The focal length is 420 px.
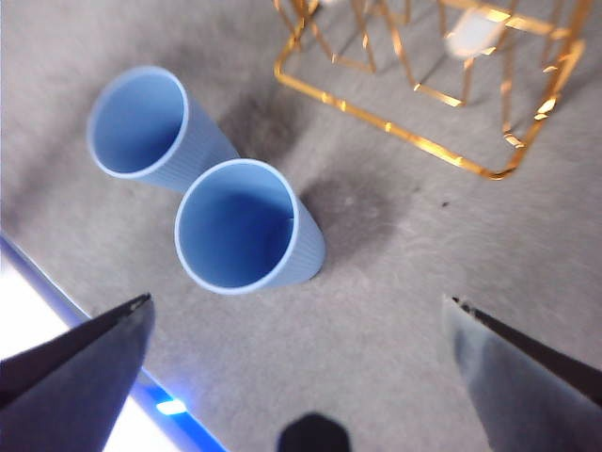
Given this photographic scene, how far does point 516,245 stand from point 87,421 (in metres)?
0.29

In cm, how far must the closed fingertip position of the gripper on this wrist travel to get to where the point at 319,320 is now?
21.7

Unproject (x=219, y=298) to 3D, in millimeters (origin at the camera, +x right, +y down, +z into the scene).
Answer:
(-77, 63, 366)

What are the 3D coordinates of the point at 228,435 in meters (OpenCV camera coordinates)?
(-0.063, 0.166, 0.336)

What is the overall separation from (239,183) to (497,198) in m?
0.19

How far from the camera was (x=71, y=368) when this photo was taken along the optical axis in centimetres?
8.7

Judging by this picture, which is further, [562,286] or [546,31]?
[546,31]

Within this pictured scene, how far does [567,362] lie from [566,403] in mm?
13

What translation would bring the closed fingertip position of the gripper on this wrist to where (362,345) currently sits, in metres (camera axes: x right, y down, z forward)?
(0.040, 0.061, 0.198)

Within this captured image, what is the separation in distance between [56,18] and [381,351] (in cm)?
54.3

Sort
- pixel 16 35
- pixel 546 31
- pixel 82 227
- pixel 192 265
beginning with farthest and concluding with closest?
pixel 16 35 → pixel 82 227 → pixel 546 31 → pixel 192 265

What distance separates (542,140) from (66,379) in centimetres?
33.1

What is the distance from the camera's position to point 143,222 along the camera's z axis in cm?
40.8

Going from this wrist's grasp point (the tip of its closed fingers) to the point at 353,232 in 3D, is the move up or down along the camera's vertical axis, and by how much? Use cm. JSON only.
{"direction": "up", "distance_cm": 2.4}

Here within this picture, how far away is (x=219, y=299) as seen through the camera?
1.200ft

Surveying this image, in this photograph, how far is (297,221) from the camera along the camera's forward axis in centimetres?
24.1

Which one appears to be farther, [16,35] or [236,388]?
[16,35]

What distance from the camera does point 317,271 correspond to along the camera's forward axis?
34.0 cm

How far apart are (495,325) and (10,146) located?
55.7 centimetres

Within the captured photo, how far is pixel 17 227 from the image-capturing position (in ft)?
1.50

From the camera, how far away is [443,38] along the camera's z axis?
0.36m

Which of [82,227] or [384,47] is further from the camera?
[82,227]

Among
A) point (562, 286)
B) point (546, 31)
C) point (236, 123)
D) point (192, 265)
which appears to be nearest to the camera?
point (192, 265)

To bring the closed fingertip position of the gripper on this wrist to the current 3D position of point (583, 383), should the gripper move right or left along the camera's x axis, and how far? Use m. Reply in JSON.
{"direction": "right", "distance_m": 0.054}

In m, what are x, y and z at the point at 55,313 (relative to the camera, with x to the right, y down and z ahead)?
(-0.248, 0.087, 0.417)

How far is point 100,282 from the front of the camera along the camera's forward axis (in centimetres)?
40.6

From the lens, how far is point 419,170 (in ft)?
1.11
